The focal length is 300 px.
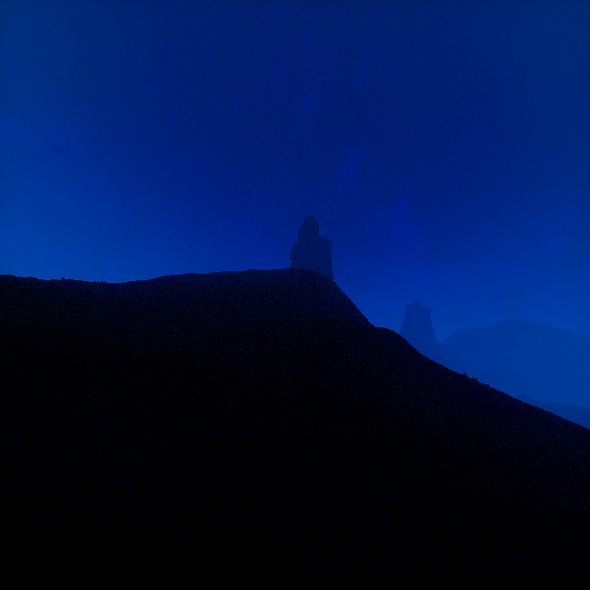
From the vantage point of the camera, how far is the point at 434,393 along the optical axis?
24.9 metres

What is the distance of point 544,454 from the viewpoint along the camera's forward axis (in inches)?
722

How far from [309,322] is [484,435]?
15.3 metres

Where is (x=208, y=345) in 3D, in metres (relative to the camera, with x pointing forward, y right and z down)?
(21.73, -6.35, 3.70)

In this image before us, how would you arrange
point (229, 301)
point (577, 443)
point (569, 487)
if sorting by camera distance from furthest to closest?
point (229, 301) > point (577, 443) > point (569, 487)

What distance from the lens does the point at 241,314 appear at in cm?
2933

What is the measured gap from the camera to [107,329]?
21156 millimetres

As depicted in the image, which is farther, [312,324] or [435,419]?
[312,324]

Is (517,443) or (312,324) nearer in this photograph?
(517,443)

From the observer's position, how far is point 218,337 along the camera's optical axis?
24.0 metres

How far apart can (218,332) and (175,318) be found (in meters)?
4.90

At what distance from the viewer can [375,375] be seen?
75.7 ft

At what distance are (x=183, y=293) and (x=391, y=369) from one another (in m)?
24.1

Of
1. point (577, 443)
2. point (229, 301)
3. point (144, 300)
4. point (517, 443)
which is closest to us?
point (517, 443)

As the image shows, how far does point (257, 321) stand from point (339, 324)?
25.3 feet

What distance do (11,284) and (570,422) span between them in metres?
45.9

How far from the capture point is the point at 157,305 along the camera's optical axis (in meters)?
28.6

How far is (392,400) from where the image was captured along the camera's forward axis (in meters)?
21.9

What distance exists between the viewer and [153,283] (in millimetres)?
37281

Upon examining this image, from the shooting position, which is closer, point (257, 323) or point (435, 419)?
point (435, 419)

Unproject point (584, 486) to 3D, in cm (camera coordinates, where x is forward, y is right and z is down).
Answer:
(1641, 1607, 1064)

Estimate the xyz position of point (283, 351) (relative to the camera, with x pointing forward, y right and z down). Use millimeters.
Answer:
(21812, -852, 4192)

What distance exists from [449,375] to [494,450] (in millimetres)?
10902
